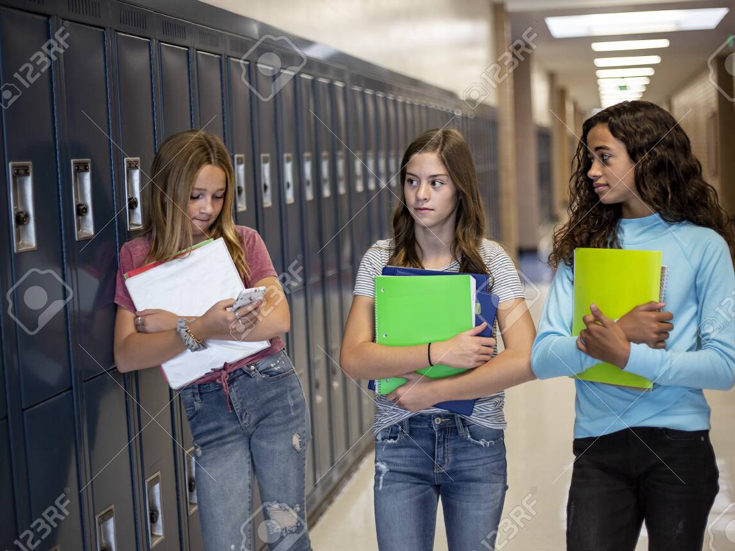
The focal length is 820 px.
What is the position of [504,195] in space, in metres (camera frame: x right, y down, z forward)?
(1.94, -1.14, 11.58)

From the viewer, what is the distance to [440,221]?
1.90m

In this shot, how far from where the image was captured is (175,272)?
2.02 m

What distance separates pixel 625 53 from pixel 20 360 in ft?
49.1

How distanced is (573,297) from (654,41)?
12.8m

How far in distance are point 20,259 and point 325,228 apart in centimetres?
229

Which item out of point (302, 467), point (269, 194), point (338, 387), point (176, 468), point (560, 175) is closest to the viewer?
point (302, 467)

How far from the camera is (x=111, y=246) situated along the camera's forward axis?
2.19m

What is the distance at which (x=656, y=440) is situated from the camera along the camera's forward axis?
1.73 metres

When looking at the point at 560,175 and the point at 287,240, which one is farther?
the point at 560,175

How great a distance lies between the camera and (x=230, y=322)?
190cm

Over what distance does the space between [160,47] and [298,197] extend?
1294 millimetres

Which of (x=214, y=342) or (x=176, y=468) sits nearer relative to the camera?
(x=214, y=342)

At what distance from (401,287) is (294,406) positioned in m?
0.52

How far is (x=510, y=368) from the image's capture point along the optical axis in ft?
5.90

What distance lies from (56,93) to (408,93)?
4.13 metres

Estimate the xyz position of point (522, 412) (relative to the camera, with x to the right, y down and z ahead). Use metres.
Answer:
(0.99, 0.88, 5.21)

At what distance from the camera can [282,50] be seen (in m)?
3.47

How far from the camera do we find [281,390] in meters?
2.13

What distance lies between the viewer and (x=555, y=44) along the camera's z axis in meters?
14.1

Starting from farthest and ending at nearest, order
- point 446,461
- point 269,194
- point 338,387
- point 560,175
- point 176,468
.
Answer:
1. point 560,175
2. point 338,387
3. point 269,194
4. point 176,468
5. point 446,461

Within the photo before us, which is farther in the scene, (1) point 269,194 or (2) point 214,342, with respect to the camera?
(1) point 269,194

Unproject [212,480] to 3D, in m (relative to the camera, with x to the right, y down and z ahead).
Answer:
(-0.38, 0.51, 2.03)
